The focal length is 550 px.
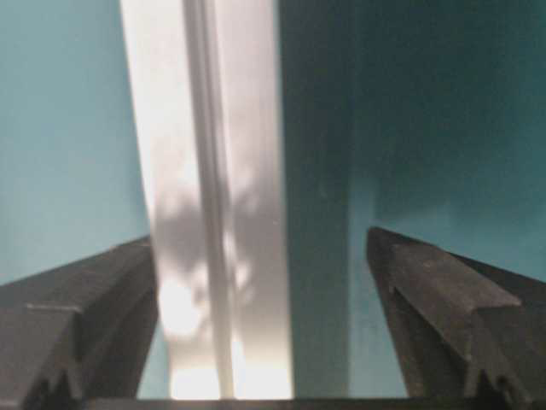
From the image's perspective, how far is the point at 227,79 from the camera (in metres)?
0.109

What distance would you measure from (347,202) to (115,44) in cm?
8.8

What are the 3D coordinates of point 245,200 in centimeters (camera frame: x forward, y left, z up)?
(11.7, 0.5, 0.3)

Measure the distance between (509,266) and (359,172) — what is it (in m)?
0.063

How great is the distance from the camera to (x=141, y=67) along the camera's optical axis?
0.107m

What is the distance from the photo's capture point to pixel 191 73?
0.350ft

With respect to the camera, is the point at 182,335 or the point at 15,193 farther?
the point at 15,193

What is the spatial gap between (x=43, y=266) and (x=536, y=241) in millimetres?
169

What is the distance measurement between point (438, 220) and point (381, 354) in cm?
5.3

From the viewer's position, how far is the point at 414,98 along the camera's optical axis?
173mm

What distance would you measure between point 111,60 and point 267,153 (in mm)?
81

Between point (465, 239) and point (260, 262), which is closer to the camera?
point (260, 262)

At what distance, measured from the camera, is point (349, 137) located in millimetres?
176

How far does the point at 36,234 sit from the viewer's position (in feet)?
0.619

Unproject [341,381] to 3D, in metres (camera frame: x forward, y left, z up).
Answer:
(0.204, -0.027, -0.062)

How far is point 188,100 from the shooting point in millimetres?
108

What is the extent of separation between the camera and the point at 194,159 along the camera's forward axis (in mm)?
111

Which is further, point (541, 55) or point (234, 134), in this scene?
point (541, 55)

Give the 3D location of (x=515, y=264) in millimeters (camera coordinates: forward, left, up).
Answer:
(190, -84, -18)

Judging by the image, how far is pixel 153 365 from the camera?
20.4 centimetres

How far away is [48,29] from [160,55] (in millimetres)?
80
